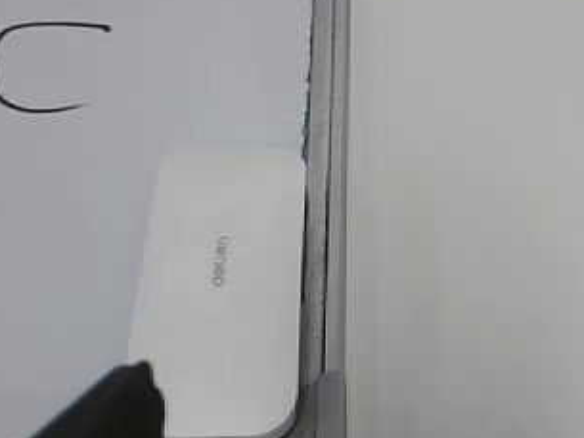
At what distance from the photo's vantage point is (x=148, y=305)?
1.184 feet

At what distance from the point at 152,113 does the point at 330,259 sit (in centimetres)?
11.8

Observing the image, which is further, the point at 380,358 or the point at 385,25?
the point at 385,25

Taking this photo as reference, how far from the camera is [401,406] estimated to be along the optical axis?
14.15 inches

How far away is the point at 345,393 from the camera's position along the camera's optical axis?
361 millimetres

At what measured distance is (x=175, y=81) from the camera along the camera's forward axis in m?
0.462

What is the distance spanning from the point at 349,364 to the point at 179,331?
68mm

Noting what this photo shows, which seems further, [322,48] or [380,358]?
[322,48]

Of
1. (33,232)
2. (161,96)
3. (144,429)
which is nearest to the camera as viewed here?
(144,429)

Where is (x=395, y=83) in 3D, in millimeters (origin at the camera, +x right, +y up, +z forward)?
(51, 68, 466)

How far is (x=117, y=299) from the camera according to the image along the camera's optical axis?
1.275 feet

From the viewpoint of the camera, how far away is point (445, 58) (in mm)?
474

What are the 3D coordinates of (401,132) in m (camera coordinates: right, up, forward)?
(0.052, 0.041, 0.445)

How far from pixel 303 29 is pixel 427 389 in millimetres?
205

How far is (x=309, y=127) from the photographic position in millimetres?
436

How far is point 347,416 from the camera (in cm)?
35.9

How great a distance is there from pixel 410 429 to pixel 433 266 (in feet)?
0.248

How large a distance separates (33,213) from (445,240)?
177mm

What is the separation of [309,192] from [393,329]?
73 millimetres

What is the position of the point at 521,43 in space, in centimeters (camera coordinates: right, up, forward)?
(11.9, 9.2, 47.8)

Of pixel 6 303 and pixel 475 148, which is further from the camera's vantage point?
pixel 475 148

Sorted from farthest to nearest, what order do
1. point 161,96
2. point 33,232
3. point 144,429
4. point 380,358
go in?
point 161,96 → point 33,232 → point 380,358 → point 144,429

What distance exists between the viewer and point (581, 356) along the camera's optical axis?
1.201 feet
